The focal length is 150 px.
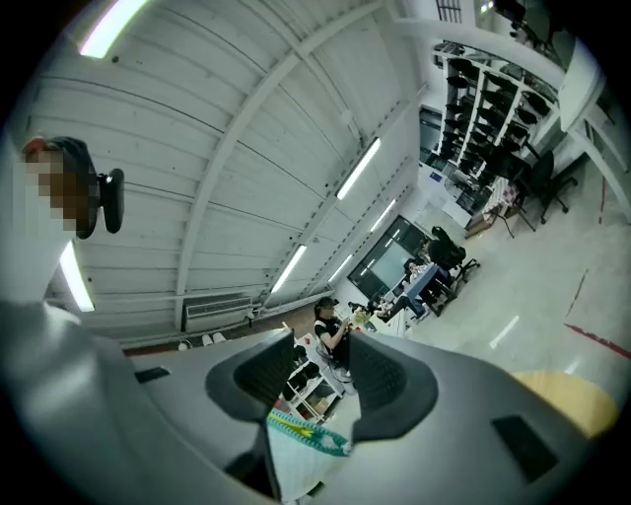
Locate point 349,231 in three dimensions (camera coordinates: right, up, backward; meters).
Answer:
(0.952, 0.795, -4.469)

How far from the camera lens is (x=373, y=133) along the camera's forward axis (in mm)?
2279

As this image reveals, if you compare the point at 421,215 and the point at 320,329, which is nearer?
the point at 320,329

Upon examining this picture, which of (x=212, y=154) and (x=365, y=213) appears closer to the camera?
(x=212, y=154)

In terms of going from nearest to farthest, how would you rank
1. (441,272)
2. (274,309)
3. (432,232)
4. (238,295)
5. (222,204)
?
1. (222,204)
2. (441,272)
3. (432,232)
4. (238,295)
5. (274,309)

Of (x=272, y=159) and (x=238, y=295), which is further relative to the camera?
(x=238, y=295)

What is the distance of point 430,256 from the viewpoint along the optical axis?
8.222 ft

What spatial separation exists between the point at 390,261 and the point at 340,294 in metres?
2.022

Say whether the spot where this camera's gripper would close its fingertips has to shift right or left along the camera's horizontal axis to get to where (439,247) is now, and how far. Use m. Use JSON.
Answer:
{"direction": "right", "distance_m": 2.317}

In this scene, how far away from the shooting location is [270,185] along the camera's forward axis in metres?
1.860

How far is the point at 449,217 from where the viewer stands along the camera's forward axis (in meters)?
4.124

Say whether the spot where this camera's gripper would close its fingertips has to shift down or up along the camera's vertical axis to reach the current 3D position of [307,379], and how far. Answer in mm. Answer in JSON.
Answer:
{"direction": "down", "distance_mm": 2201}

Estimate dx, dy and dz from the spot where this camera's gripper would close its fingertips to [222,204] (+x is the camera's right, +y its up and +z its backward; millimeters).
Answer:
(-1160, 694, -1475)

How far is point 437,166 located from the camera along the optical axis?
4.382 metres

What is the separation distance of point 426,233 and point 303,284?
4629 millimetres

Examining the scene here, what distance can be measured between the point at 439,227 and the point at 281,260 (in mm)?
3352

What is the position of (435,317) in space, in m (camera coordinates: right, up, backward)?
(2.181, -1.115, -2.262)

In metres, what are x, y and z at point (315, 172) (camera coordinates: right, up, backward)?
(-0.053, 1.346, -2.172)

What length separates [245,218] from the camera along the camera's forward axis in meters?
1.935

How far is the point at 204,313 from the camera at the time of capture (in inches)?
83.19

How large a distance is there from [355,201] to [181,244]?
3.549m

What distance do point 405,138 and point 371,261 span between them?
3.842m

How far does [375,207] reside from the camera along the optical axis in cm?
425.2

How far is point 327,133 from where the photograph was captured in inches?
70.58

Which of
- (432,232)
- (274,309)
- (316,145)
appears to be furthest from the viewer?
(274,309)

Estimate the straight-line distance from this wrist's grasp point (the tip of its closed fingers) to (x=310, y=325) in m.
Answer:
4.702

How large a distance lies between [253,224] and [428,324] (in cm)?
349.1
